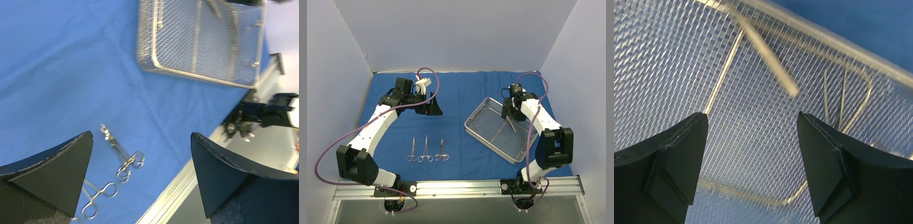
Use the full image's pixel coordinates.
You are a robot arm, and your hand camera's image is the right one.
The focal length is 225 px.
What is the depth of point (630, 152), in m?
0.080
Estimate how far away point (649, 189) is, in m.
0.068
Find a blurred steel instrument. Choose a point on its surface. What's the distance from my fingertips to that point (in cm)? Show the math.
Where the fingertips would meet: at (748, 115), depth: about 14.9 cm
Blurred steel instrument: at (765, 58), depth: about 21.5 cm
Ahead = object depth - fingertip depth = 21.5 - 14.9 = 6.6 cm
Right of the fingertips: about 1.5 cm
Down from the fingertips: about -4.5 cm
Straight-line distance = sqrt(ahead^2 + right^2 + down^2) = sqrt(6.6^2 + 1.5^2 + (-4.5)^2) = 8.1 cm
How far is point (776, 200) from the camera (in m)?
0.302
